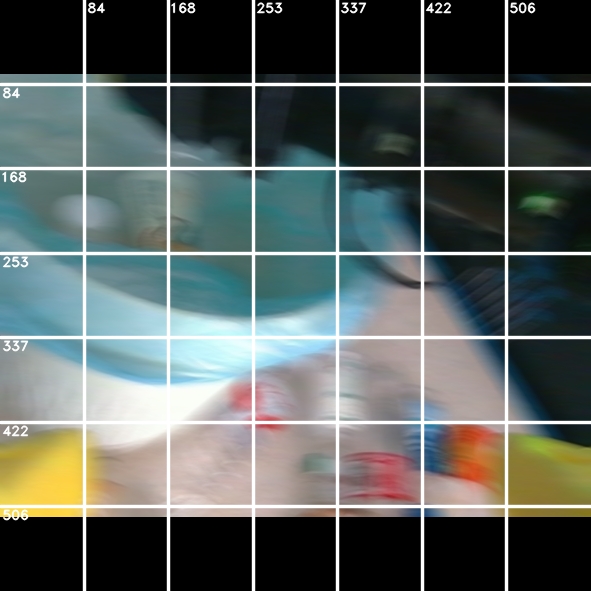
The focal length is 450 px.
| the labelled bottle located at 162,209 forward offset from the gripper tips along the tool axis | 176 millimetres. |
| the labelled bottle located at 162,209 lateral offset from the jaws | Left 72 millimetres. |
